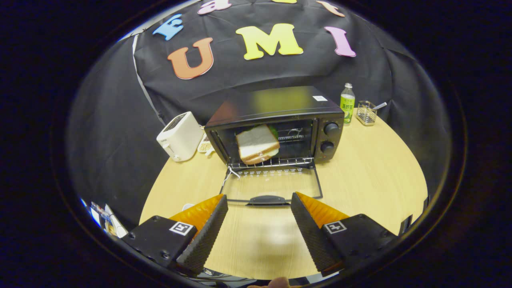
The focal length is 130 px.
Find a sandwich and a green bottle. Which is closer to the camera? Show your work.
Sandwich: pixel (257, 140), depth ≈ 34.7 cm
Green bottle: pixel (347, 101), depth ≈ 40.2 cm
Depths: 34.7 < 40.2
Answer: sandwich
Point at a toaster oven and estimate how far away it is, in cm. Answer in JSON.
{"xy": [297, 113], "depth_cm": 25.6}
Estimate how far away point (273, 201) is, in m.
0.27
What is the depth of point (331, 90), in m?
0.65
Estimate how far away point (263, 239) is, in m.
0.23
